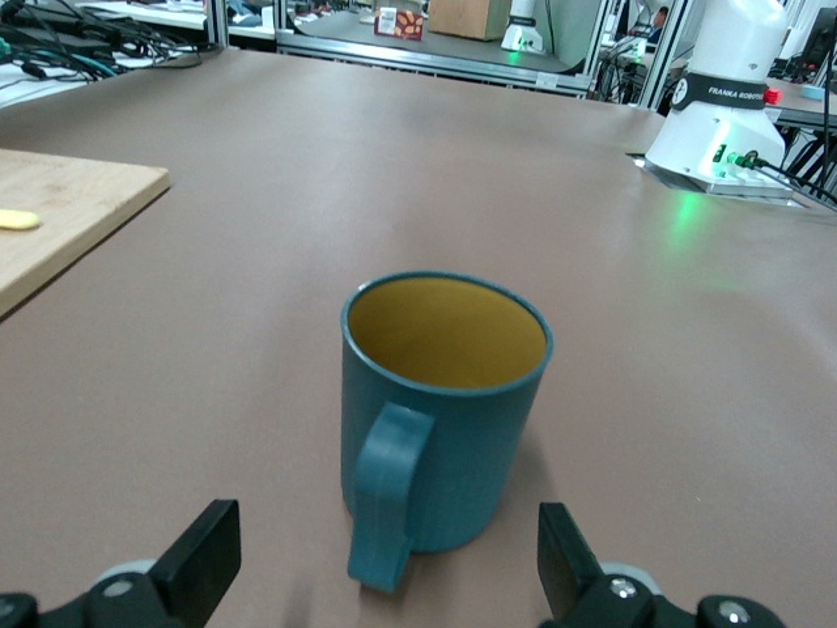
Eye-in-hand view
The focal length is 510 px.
Operator: Give me the longest visible dimension of the cup. (Unit: centimetres) Roughly is fine. Digits only.
Robot: 12
Operator: What depth does the camera see the cup at? (Unit: centimetres) Roughly is fine. Digits only.
Robot: 24
Operator: Do you know how wide the cup is? (Unit: centimetres) Roughly is fine. Digits only.
Robot: 7
